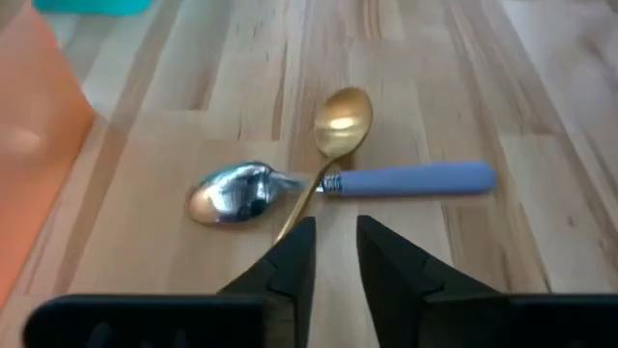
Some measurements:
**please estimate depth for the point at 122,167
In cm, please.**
Relative to the camera, the point at 122,167 sits at a depth of 17.5 centimetres.

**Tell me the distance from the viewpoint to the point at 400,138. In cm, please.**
From the lens, the point at 400,138 is about 18.7 centimetres away.

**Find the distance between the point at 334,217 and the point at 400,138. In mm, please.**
The real-world distance between the point at 334,217 and the point at 400,138 is approximately 65 millimetres.

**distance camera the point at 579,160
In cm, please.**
Measured from the camera, the point at 579,160 is 18.0 centimetres away.

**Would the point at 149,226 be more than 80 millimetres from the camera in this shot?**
yes

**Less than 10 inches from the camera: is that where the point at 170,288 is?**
yes

